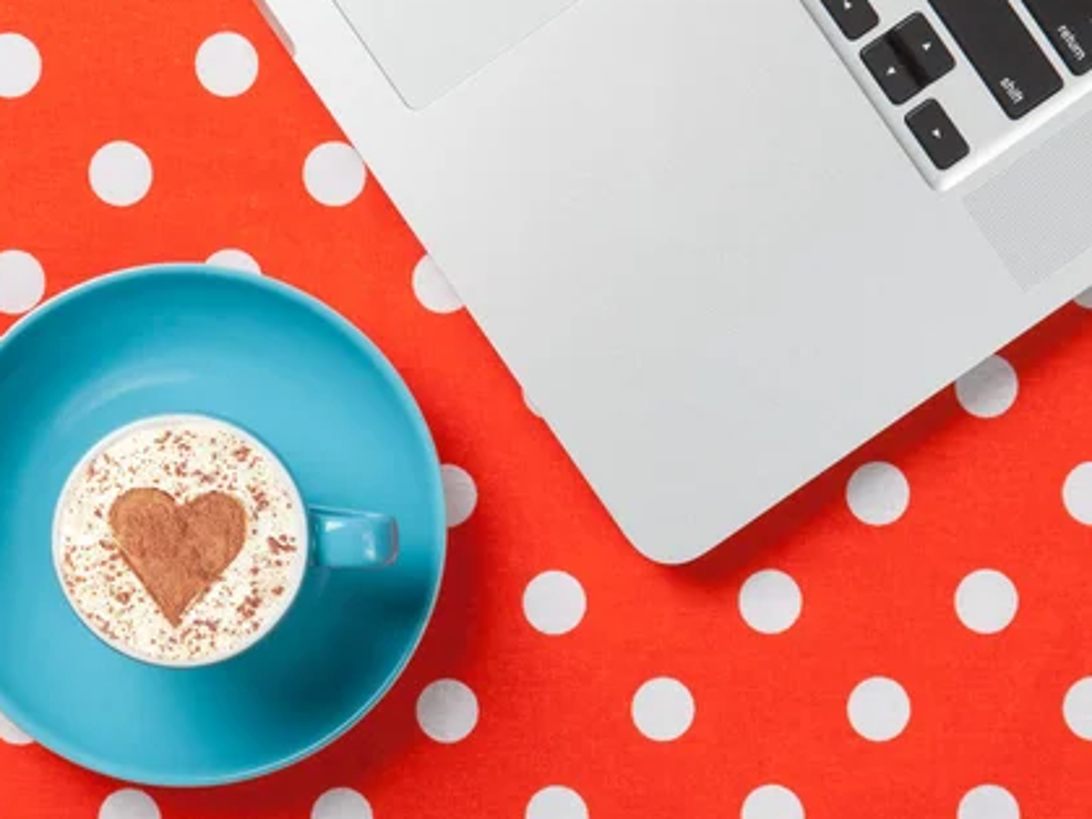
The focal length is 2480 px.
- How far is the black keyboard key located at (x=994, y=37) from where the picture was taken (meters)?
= 0.591
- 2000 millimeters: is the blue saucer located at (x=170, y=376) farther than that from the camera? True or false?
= False.
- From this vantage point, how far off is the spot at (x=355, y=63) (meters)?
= 0.601
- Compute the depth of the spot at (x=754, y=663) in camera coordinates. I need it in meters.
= 0.653
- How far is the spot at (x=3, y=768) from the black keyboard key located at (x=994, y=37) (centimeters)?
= 31.4
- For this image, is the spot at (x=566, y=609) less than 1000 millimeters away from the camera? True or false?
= True.
